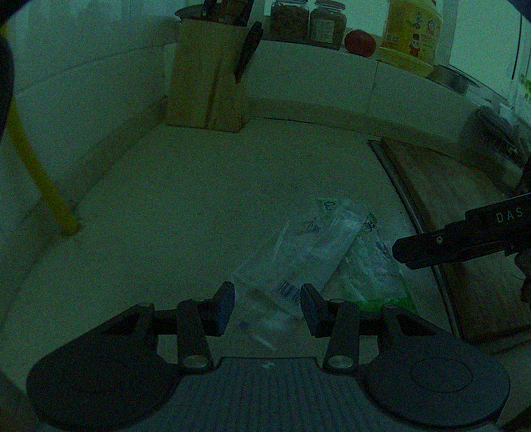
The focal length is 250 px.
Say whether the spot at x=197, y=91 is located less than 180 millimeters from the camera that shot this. no
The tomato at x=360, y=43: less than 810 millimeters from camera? yes
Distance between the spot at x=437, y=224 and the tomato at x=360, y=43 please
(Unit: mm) 408 millimeters
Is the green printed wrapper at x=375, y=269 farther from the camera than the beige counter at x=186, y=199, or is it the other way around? the beige counter
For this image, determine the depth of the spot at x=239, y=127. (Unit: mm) 421 millimeters
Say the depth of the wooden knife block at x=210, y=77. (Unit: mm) 354 millimeters
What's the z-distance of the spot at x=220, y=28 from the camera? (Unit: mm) 288 millimeters
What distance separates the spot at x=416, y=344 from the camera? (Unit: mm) 61 millimeters
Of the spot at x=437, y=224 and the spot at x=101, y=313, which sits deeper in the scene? the spot at x=437, y=224
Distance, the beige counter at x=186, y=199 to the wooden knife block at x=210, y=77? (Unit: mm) 239 millimeters
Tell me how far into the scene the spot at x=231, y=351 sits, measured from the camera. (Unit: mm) 160 millimeters
